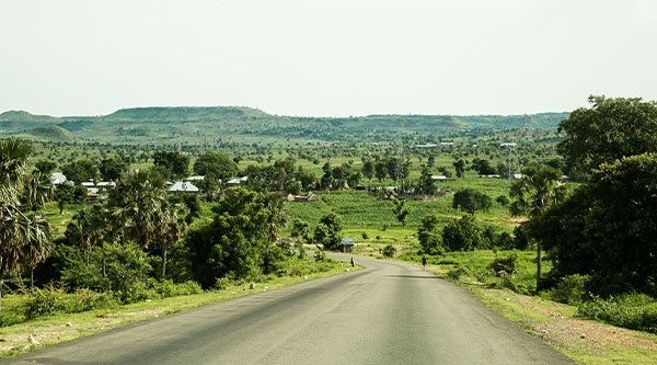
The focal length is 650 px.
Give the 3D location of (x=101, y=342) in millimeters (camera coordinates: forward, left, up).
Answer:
(17688, 6194, -4358)

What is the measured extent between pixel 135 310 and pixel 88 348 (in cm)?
958

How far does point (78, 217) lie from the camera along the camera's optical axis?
74312 millimetres

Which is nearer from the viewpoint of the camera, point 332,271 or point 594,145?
point 594,145

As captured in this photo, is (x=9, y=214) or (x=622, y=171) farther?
(x=622, y=171)

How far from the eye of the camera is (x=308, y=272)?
2486 inches

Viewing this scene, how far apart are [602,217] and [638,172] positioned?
3.45m

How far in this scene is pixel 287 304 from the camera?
29.7 metres

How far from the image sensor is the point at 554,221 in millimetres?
49531

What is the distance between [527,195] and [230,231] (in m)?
26.5

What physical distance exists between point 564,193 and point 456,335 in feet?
128

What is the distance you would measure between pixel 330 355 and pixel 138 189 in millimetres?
40315

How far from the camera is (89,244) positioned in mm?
71688

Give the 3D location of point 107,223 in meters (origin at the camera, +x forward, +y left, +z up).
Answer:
(56.81, 19.32, -3.55)

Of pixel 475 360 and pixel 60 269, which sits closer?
pixel 475 360

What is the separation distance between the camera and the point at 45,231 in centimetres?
3133

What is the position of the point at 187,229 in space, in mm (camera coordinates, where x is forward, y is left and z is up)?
(56438, 12238, -4095)

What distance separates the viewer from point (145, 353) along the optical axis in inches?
639

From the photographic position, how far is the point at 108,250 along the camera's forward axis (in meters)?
57.5

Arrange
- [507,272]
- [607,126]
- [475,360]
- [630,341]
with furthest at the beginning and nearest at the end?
[507,272] > [607,126] > [630,341] > [475,360]

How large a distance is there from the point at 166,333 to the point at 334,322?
20.0 ft

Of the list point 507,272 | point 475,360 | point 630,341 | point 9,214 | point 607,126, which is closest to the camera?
point 475,360

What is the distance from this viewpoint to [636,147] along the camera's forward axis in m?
50.4
